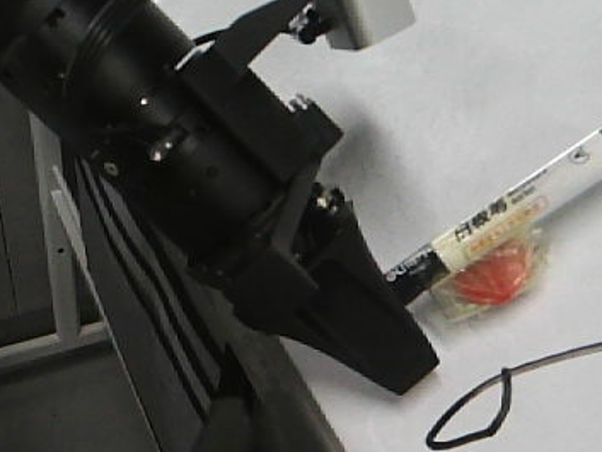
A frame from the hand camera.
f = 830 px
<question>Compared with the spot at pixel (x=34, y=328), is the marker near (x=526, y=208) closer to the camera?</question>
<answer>yes</answer>
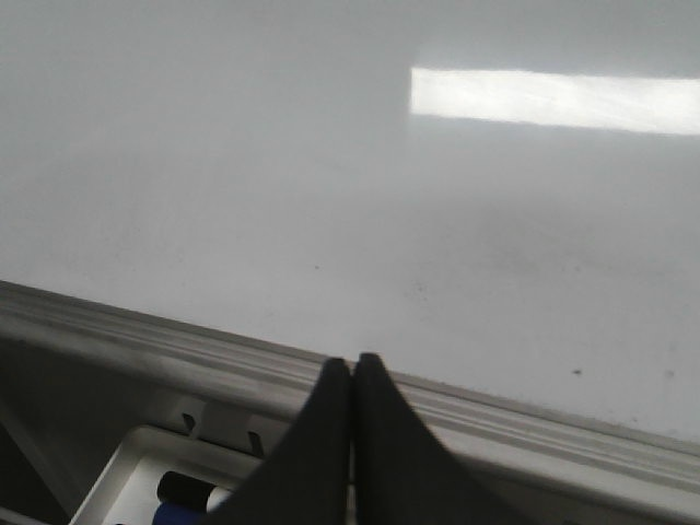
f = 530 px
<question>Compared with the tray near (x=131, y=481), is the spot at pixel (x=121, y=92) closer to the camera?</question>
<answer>yes</answer>
